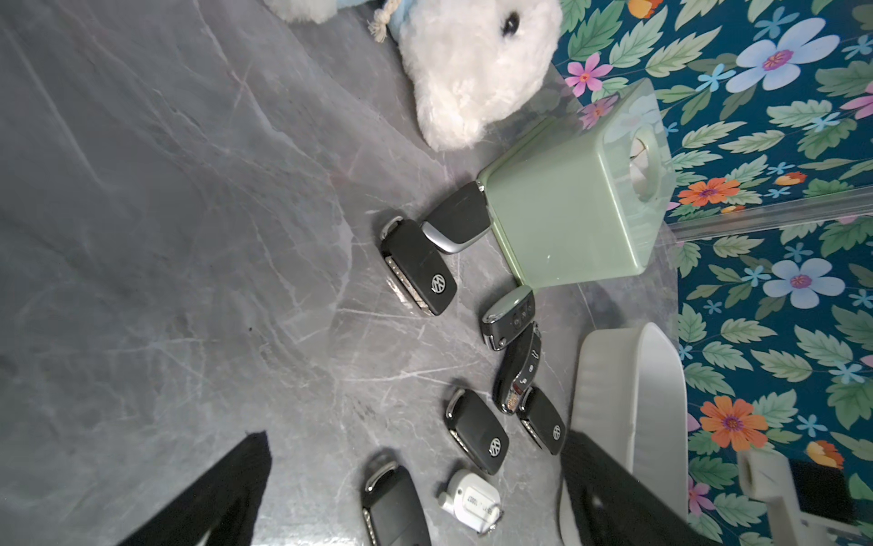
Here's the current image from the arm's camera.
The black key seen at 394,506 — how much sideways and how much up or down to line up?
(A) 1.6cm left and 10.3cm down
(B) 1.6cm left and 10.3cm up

(A)

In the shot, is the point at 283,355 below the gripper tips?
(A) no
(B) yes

(A)

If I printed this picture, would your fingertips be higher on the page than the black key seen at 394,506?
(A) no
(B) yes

(B)

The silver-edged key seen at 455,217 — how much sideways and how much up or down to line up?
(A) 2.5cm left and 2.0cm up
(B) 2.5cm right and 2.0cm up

(B)

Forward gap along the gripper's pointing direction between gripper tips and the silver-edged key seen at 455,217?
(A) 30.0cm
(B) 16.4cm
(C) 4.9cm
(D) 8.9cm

(B)

